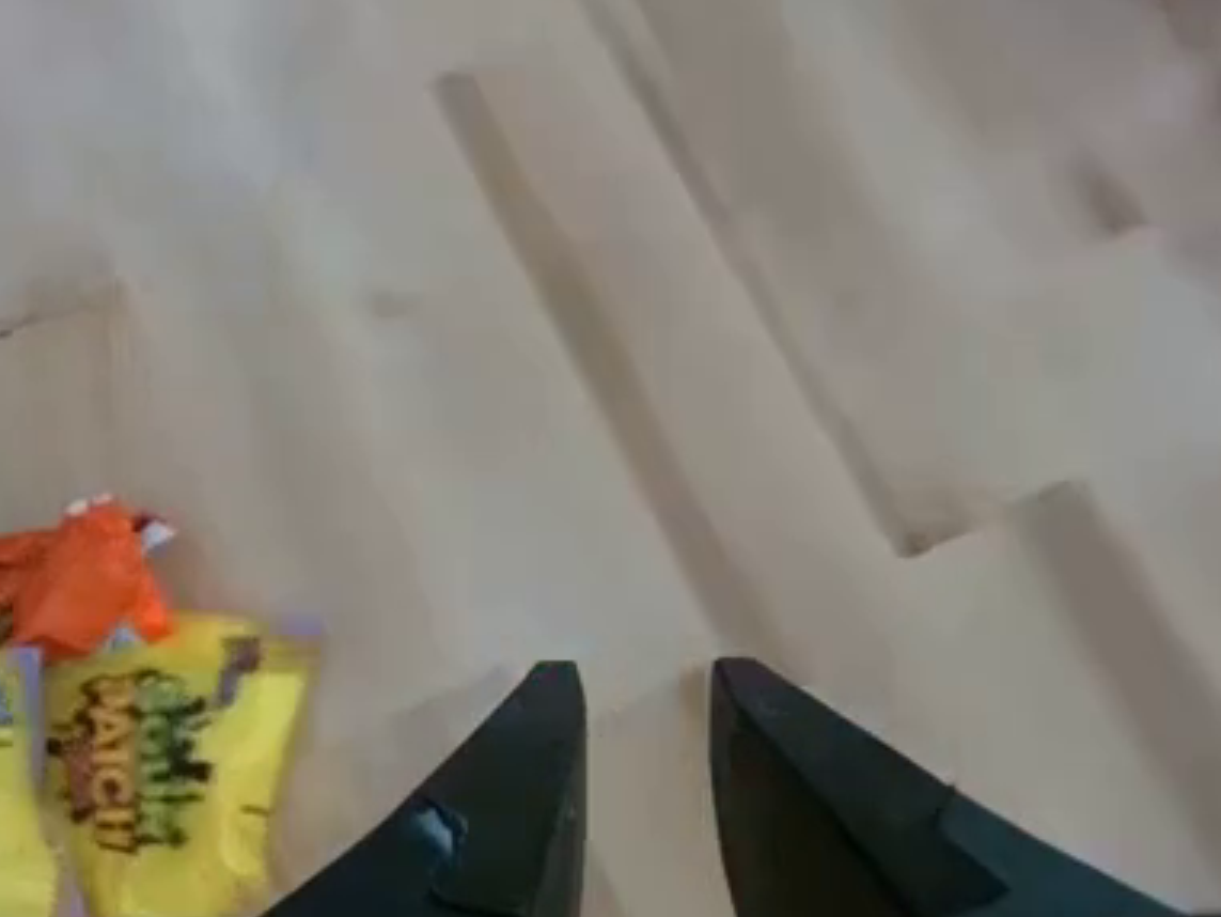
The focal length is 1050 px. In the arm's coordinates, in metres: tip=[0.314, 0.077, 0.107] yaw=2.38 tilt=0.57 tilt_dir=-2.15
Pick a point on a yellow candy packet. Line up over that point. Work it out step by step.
Yellow candy packet: at (174, 710)
Where the gripper would land: (683, 731)
Gap right in the picture ≈ -0.105 m
Gap up in the picture ≈ 0.004 m
Picture right, in the arm's axes = (cos(yaw), sin(yaw)) = (cos(2.38), sin(2.38)) = (-0.724, 0.690)
Picture up, in the arm's axes = (-sin(yaw), cos(yaw)) = (-0.690, -0.724)
Move = gap right * picture right + gap up * picture up = -0.105 * (-0.724, 0.690) + 0.004 * (-0.690, -0.724) = (0.073, -0.075) m
Goal = tip + move = (0.314, 0.077) + (0.073, -0.075) = (0.387, 0.002) m
Distance to move = sqrt(0.073^2 + (-0.075)^2) = 0.105 m
Lined up already (within 0.02 m)? 0.105 >= 0.02, so no
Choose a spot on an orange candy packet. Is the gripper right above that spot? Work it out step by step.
Orange candy packet: at (52, 591)
Where the gripper would land: (683, 731)
Gap right in the picture ≈ -0.127 m
Gap up in the picture ≈ 0.027 m
Picture right, in the arm's axes = (cos(yaw), sin(yaw)) = (cos(2.38), sin(2.38)) = (-0.724, 0.690)
Picture up, in the arm's axes = (-sin(yaw), cos(yaw)) = (-0.690, -0.724)
Move = gap right * picture right + gap up * picture up = -0.127 * (-0.724, 0.690) + 0.027 * (-0.690, -0.724) = (0.073, -0.107) m
Goal = tip + move = (0.314, 0.077) + (0.073, -0.107) = (0.387, -0.030) m
Distance to move = sqrt(0.073^2 + (-0.107)^2) = 0.130 m
Lined up (within 0.02 m)? 0.130 >= 0.02, so no
